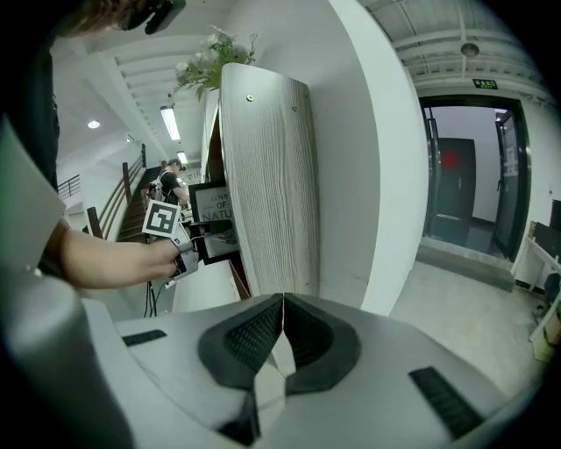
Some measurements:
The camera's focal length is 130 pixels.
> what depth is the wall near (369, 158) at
13.1 centimeters
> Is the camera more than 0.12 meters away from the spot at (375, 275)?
Yes
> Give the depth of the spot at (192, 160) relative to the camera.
308.4 centimeters
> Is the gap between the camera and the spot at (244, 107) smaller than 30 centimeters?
Yes
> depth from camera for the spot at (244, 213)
14.4 centimeters
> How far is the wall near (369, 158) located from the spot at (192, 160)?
436.5 centimeters
